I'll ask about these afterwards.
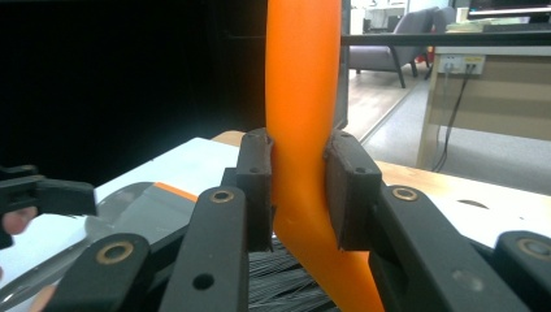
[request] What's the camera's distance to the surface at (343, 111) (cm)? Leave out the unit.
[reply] 210.7
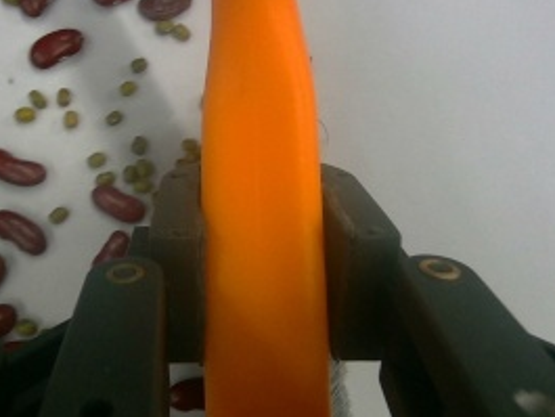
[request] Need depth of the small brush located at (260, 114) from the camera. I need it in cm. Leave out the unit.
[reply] 7.1
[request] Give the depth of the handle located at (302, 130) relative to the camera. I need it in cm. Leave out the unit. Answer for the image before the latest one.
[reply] 9.2
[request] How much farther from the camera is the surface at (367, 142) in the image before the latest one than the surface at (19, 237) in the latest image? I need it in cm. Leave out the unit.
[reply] 189.5
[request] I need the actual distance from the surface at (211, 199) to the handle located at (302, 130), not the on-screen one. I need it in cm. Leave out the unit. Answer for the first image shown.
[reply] 3.8
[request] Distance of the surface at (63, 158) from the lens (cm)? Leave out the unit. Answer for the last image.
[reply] 12.4
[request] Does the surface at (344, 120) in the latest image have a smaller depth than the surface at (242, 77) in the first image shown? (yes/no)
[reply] yes
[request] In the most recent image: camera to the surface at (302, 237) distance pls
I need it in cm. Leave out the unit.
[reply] 7.0
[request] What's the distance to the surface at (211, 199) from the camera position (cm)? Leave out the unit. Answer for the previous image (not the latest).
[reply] 7.0
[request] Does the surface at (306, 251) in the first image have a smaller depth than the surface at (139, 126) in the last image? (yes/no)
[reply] yes
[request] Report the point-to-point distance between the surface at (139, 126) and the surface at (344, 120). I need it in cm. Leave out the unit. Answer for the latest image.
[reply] 6.9
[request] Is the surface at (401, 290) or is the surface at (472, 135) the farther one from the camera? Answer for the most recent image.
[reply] surface at (472, 135)
